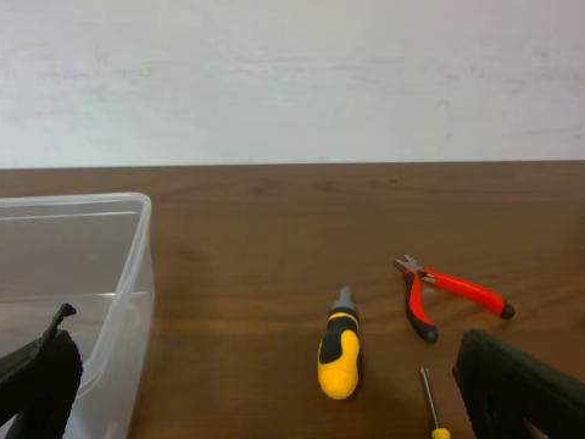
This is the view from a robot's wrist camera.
**Question:** Can you tell whether the yellow-handled screwdriver at column 336, row 355 is broader than 50 mm? (yes/no)
**Answer:** No

**Question:** Checking: how far is the yellow-handled screwdriver at column 336, row 355 from my camera right now?
**Answer:** Looks like 266 mm.

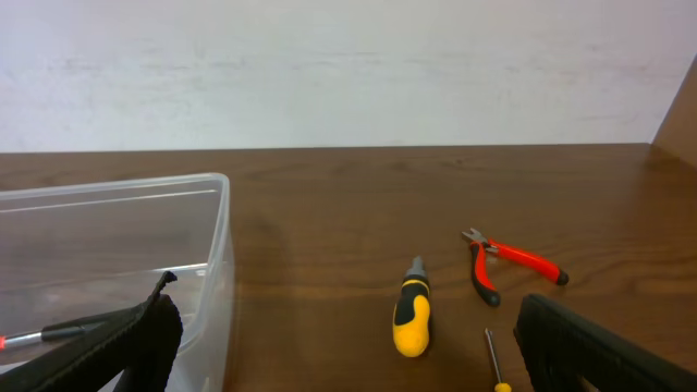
**Question:** Checking: how far is the yellow-handled screwdriver at column 412, row 308 from my camera right now?
**Answer:** Looks like 273 mm.

